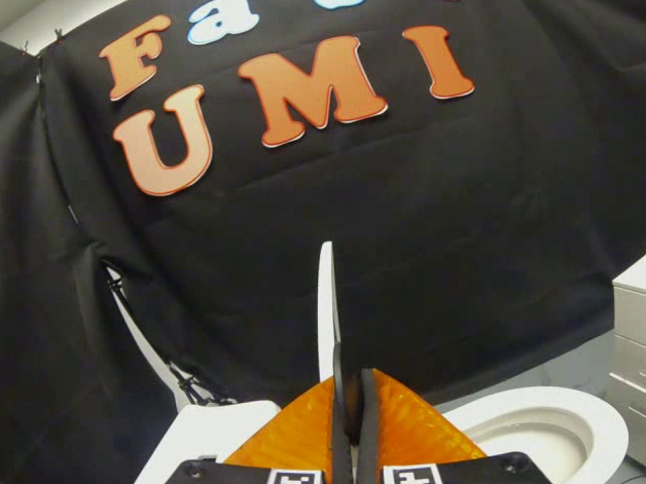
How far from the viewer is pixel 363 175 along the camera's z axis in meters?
0.957

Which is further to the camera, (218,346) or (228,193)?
(218,346)

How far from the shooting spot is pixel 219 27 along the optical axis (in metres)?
0.869

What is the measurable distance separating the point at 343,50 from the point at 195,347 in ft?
4.198

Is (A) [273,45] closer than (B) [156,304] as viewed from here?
Yes

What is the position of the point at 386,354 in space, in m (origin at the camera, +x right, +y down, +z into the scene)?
(0.212, 0.444, 1.088)

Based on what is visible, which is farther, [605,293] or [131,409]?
[605,293]

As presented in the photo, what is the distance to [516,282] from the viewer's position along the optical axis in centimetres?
103.7

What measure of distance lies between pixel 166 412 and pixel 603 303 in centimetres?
178.2

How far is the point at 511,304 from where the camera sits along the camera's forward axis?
3.457 feet

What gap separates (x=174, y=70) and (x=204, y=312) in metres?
0.944

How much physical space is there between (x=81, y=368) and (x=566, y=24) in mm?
2160

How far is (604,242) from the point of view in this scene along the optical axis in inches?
39.09

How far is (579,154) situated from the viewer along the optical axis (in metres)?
0.935

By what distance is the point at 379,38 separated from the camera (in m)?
0.884

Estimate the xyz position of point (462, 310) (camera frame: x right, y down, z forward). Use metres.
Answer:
(0.469, 0.270, 1.053)

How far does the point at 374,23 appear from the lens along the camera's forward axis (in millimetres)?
875
